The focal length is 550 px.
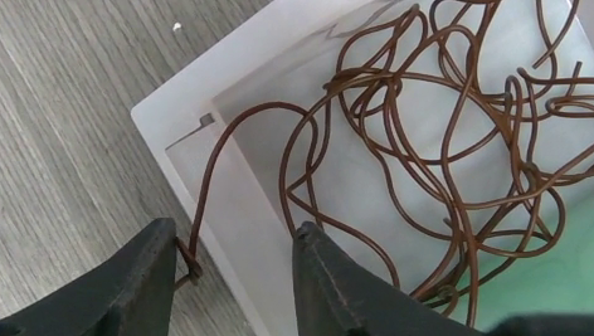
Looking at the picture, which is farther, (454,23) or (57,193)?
(454,23)

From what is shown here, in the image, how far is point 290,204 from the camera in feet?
0.63

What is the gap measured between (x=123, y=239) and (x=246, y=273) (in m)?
0.06

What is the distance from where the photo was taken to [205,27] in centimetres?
19.0

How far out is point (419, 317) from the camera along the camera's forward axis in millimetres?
82

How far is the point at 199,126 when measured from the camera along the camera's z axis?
138 millimetres

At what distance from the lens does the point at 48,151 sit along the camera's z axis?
177 millimetres

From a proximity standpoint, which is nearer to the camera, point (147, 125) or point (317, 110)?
point (147, 125)

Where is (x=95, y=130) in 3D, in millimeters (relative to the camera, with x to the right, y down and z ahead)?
(-69, -13, 181)

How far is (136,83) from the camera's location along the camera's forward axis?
18.4 cm

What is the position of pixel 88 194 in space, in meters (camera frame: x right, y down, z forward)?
(-0.071, 0.009, 0.180)

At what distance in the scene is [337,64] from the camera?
0.640 ft

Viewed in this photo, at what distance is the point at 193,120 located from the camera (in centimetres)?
13.7

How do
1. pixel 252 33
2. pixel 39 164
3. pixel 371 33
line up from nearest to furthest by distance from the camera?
pixel 252 33 → pixel 39 164 → pixel 371 33

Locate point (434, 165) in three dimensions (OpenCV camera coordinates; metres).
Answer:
(0.050, -0.001, 0.205)

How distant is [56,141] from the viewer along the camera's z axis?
17.7 cm

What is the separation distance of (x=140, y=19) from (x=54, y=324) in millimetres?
135

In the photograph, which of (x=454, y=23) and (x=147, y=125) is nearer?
(x=147, y=125)

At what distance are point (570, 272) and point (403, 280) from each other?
0.176ft

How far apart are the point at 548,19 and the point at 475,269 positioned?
9.9 cm

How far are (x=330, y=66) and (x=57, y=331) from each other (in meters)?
0.14

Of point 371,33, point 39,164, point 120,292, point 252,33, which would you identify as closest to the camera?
point 120,292

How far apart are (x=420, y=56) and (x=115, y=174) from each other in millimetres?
116
